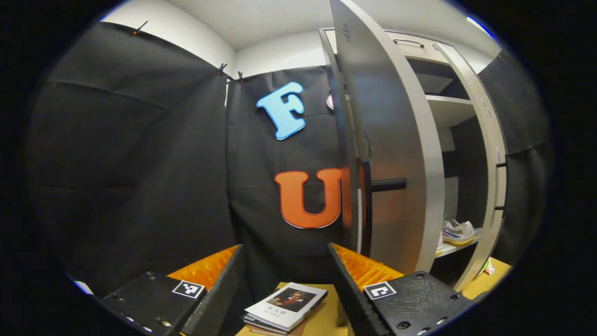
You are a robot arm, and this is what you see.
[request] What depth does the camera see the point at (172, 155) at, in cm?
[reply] 64.2 cm
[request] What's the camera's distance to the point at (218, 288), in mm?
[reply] 69 mm
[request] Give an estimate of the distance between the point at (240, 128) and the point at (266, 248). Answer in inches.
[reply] 32.5 in
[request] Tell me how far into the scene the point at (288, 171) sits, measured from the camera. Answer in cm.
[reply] 96.7 cm
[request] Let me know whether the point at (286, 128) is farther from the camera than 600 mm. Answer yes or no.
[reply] Yes
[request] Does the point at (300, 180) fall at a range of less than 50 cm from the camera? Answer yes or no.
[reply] No
